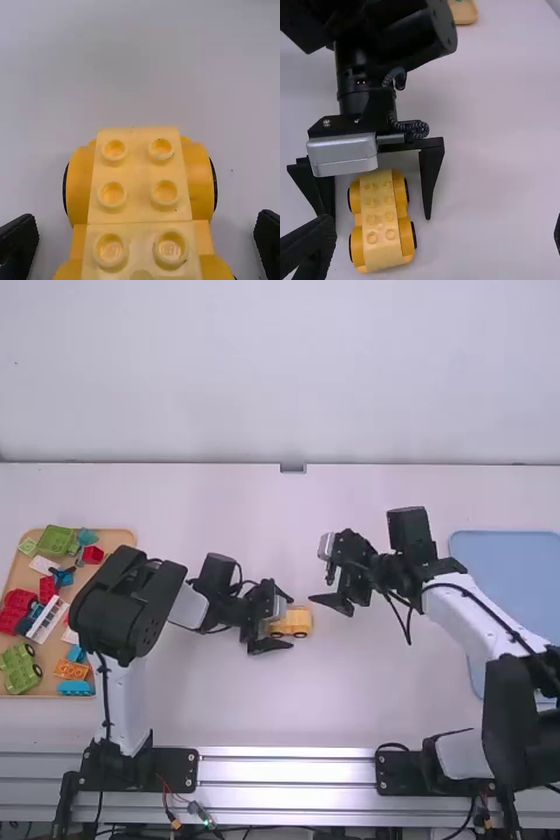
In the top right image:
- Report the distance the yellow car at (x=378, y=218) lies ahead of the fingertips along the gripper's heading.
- 8.5 centimetres.
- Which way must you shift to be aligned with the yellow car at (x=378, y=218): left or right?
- Left.
